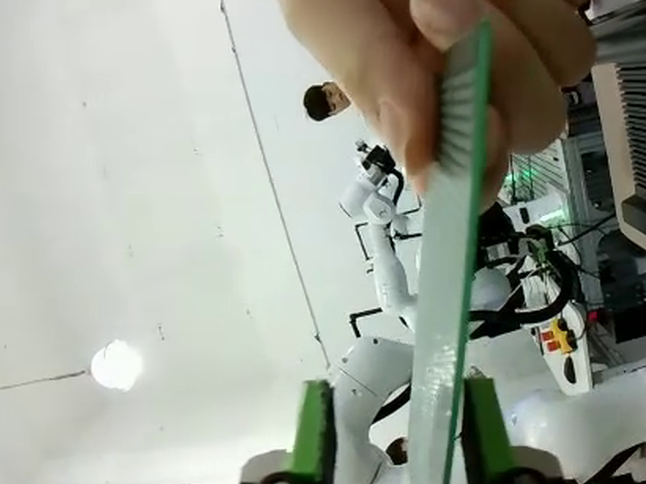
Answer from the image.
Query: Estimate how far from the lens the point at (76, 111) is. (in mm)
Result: About 4797 mm from the camera.
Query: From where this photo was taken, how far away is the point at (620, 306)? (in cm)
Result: Roughly 174.6 cm.
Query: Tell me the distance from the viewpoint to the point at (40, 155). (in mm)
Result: It's roughly 4925 mm from the lens.
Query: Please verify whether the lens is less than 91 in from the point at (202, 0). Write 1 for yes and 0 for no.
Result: 0
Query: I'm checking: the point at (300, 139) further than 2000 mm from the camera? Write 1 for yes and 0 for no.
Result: 1
